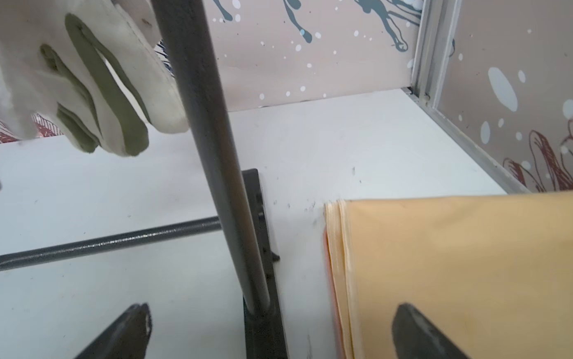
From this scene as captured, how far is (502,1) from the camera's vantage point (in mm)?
350

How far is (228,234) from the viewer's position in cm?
14.4

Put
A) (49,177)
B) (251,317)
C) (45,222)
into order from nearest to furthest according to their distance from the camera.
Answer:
(251,317) → (45,222) → (49,177)

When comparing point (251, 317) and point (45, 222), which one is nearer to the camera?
point (251, 317)

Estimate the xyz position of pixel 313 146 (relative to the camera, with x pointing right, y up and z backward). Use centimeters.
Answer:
(3.6, 4.4, -38.6)

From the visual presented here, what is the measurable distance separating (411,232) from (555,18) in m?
0.265

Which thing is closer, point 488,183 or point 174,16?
point 174,16

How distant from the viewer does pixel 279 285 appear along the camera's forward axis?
240 millimetres

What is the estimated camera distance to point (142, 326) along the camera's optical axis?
0.309 ft

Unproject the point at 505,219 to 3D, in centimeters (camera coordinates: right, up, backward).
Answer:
(18.3, -3.1, -24.9)

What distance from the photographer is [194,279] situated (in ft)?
0.816

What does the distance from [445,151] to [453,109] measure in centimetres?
16.5

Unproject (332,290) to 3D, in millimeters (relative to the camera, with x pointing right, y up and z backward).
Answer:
(35, -79, -225)

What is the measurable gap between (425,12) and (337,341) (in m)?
0.484

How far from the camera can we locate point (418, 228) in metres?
0.248

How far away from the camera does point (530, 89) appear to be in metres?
0.336

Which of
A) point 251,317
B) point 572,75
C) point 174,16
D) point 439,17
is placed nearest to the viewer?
point 174,16

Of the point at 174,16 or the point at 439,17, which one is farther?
the point at 439,17

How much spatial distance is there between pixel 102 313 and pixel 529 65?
1.645ft

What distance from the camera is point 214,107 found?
0.104 meters

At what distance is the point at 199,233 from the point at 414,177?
243 millimetres

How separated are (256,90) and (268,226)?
30.9cm

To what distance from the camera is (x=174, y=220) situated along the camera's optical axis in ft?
0.994
